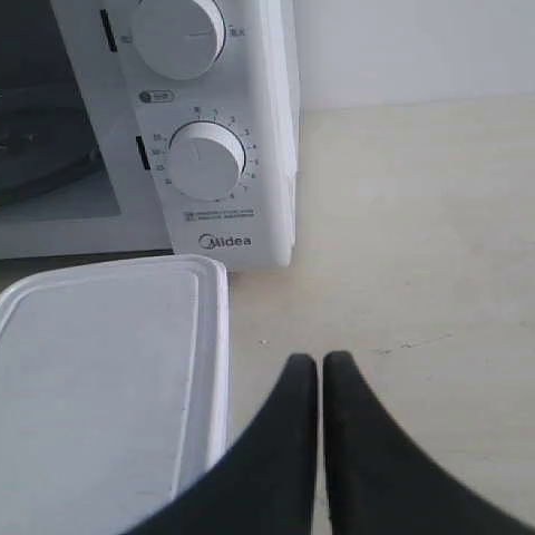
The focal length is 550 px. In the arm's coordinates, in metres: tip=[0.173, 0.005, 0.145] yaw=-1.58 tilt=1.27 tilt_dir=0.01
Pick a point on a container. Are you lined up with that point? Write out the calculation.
Container: pixel (90, 380)
Where the gripper would land if lowered vertically: below the image
Error right in the image ≈ -0.118 m
Error up in the image ≈ 0.099 m
Image right, in the arm's axes = (cos(yaw), sin(yaw)) = (cos(-1.58), sin(-1.58)) = (-0.009, -1.000)
Image up, in the arm's axes = (-sin(yaw), cos(yaw)) = (1.000, -0.009)
Move = error right × image right + error up × image up = -0.118 × (-0.009, -1.000) + 0.099 × (1.000, -0.009) = (0.100, 0.117) m
Goal = tip + move = (0.173, 0.005) + (0.100, 0.117) = (0.273, 0.122) m
Distance to move = √(0.100² + 0.117²) = 0.154 m
Lined up (within 0.02 m)? 0.154 ≥ 0.02, so no
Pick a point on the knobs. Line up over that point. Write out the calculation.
Knobs: pixel (206, 159)
Where the gripper would land if lowered vertically: below the image
Error right in the image ≈ -0.069 m
Error up in the image ≈ 0.212 m
Image right, in the arm's axes = (cos(yaw), sin(yaw)) = (cos(-1.58), sin(-1.58)) = (-0.009, -1.000)
Image up, in the arm's axes = (-sin(yaw), cos(yaw)) = (1.000, -0.009)
Move = error right × image right + error up × image up = -0.069 × (-0.009, -1.000) + 0.212 × (1.000, -0.009) = (0.213, 0.067) m
Goal = tip + move = (0.173, 0.005) + (0.213, 0.067) = (0.386, 0.072) m
Distance to move = √(0.213² + 0.067²) = 0.223 m
Already lined up (within 0.02 m)? 0.223 ≥ 0.02, so no
